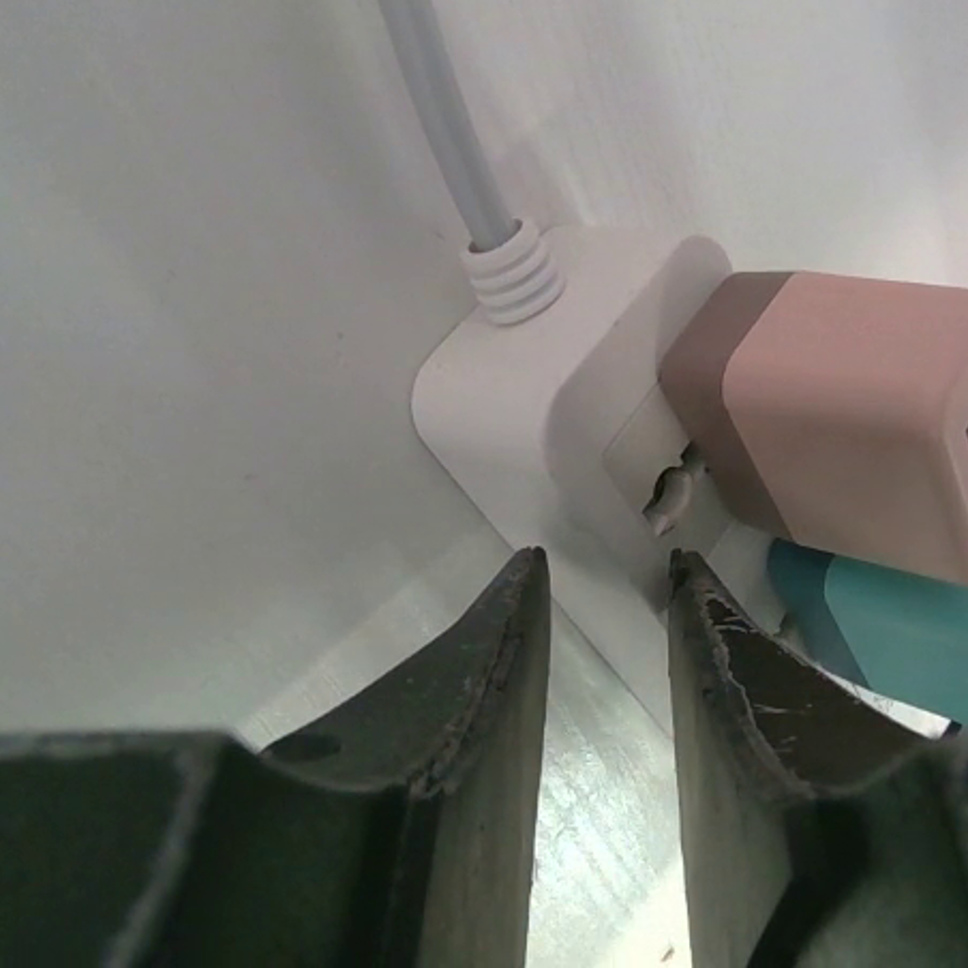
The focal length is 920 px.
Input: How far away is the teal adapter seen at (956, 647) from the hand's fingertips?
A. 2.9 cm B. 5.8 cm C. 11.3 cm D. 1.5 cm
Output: B
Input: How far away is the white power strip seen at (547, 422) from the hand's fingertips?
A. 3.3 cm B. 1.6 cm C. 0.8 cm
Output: A
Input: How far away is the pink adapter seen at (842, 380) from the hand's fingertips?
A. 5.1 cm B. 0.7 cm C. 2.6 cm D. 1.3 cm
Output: A
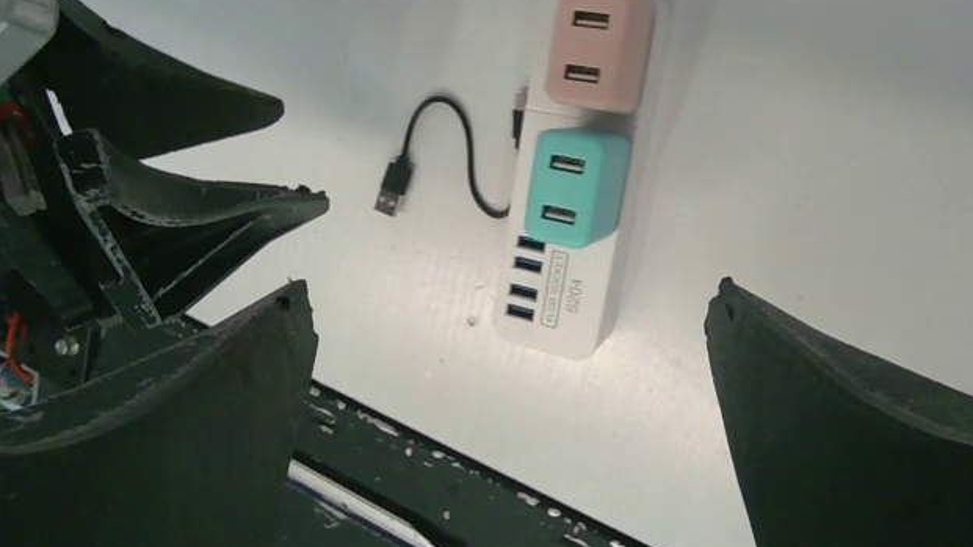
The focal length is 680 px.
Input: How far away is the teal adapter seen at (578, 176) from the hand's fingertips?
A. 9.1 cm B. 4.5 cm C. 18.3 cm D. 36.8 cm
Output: A
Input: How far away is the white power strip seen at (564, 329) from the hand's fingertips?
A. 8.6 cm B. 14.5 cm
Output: B
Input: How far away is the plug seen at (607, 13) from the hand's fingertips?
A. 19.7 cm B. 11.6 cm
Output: B
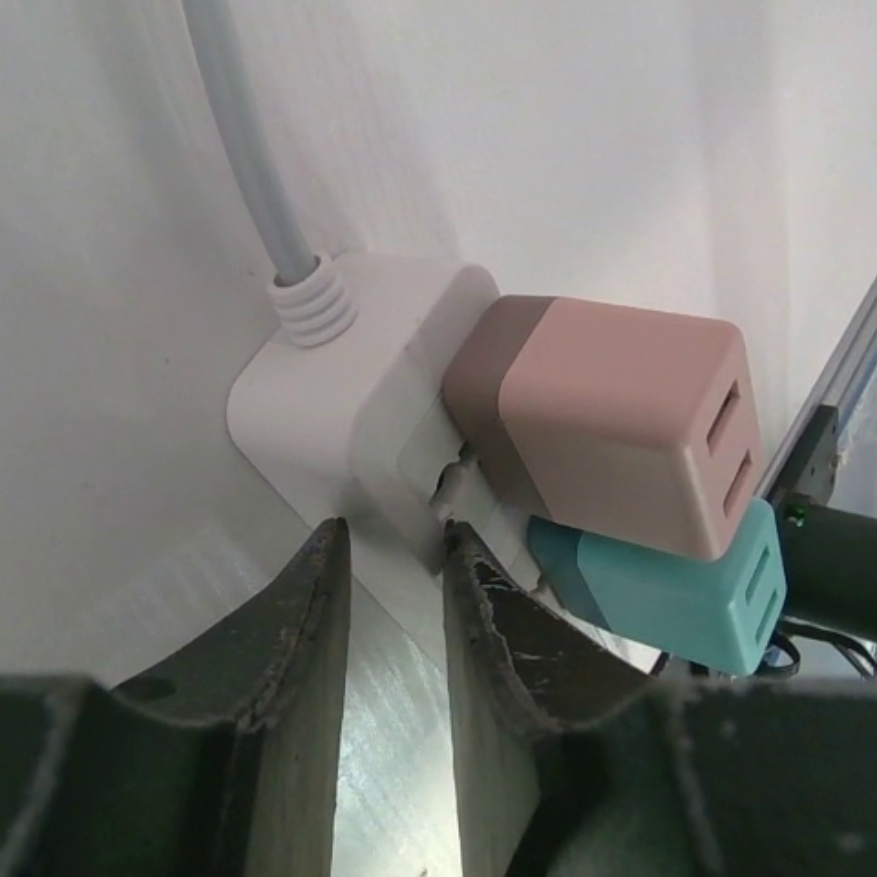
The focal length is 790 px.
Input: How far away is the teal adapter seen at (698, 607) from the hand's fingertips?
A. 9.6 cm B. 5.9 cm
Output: B
